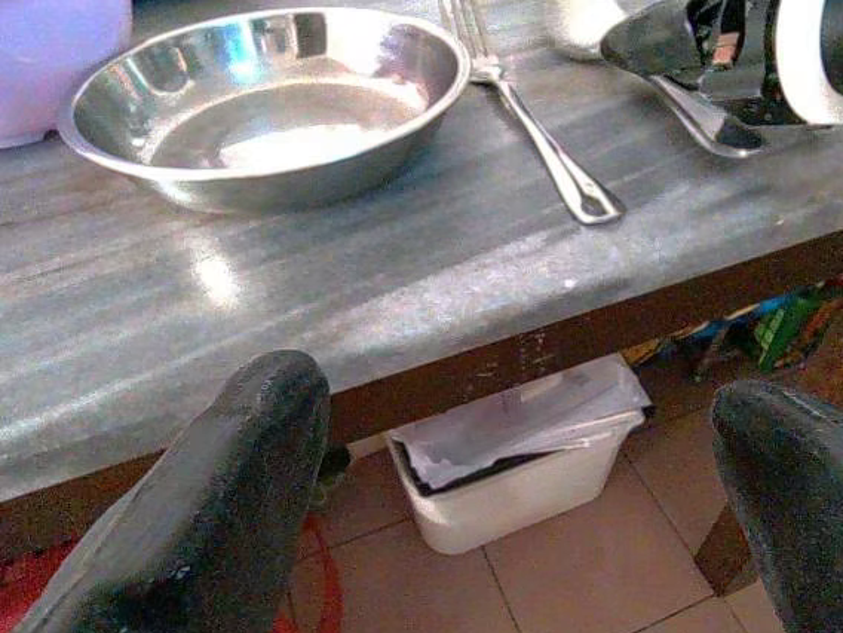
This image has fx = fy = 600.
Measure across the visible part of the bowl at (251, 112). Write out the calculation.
True span ≈ 14.4 cm
Edges: (58, 128), (459, 95)
Span in the image = √((459 - 58)² + (128 - 95)²) = 402 px
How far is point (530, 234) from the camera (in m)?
0.206
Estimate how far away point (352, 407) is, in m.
0.180
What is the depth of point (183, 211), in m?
0.222
